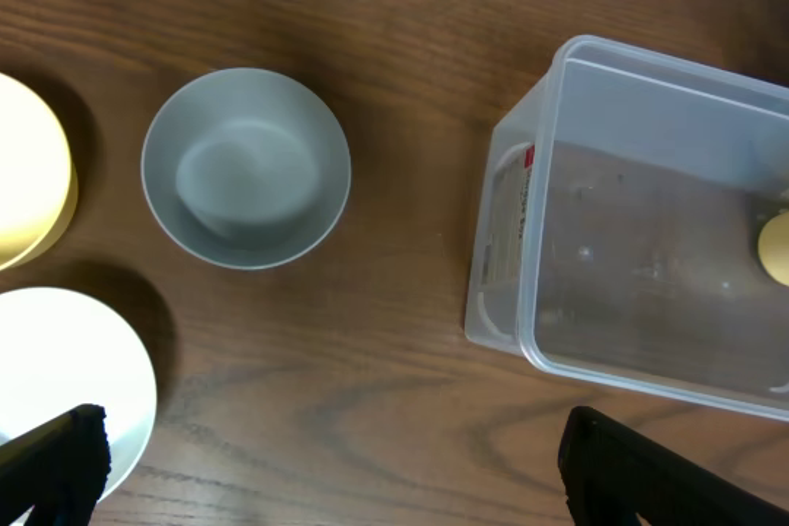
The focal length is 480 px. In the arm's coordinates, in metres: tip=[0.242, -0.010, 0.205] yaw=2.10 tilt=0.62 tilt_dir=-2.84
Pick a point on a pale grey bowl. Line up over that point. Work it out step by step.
Pale grey bowl: pixel (244, 148)
Spot straight below the gripper: (270, 362)
Offset right in the picture ≈ -0.023 m
Offset up in the picture ≈ 0.142 m
Picture right, in the arm's axes = (cos(yaw), sin(yaw)) = (cos(2.10), sin(2.10)) = (-0.505, 0.863)
Picture up, in the arm's axes = (-sin(yaw), cos(yaw)) = (-0.863, -0.505)
Move = offset right × picture right + offset up × picture up = -0.023 × (-0.505, 0.863) + 0.142 × (-0.863, -0.505) = (-0.111, -0.092) m
New position = tip + move = (0.242, -0.010) + (-0.111, -0.092) = (0.131, -0.102) m
Distance to move = √((-0.111)² + (-0.092)²) = 0.144 m
Lined up before the move (within 0.02 m)? 0.144 ≥ 0.02, so no
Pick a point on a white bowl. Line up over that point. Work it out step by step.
White bowl: pixel (40, 352)
Spot straight below the gripper: (270, 362)
Offset right in the picture ≈ -0.139 m
Offset up in the picture ≈ 0.005 m
Picture right, in the arm's axes = (cos(yaw), sin(yaw)) = (cos(2.10), sin(2.10)) = (-0.505, 0.863)
Picture up, in the arm's axes = (-sin(yaw), cos(yaw)) = (-0.863, -0.505)
Move = offset right × picture right + offset up × picture up = -0.139 × (-0.505, 0.863) + 0.005 × (-0.863, -0.505) = (0.066, -0.122) m
New position = tip + move = (0.242, -0.010) + (0.066, -0.122) = (0.308, -0.132) m
Distance to move = √(0.066² + (-0.122)²) = 0.139 m
Lined up before the move (within 0.02 m)? 0.139 ≥ 0.02, so no
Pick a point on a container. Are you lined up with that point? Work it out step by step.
Container: pixel (637, 184)
Spot straight below the gripper: (270, 362)
Offset right in the picture ≈ 0.275 m
Offset up in the picture ≈ 0.136 m
Picture right, in the arm's axes = (cos(yaw), sin(yaw)) = (cos(2.10), sin(2.10)) = (-0.505, 0.863)
Picture up, in the arm's axes = (-sin(yaw), cos(yaw)) = (-0.863, -0.505)
Move = offset right × picture right + offset up × picture up = 0.275 × (-0.505, 0.863) + 0.136 × (-0.863, -0.505) = (-0.256, 0.169) m
New position = tip + move = (0.242, -0.010) + (-0.256, 0.169) = (-0.014, 0.159) m
Distance to move = √((-0.256)² + 0.169²) = 0.307 m
Lined up (within 0.02 m)? 0.307 ≥ 0.02, so no
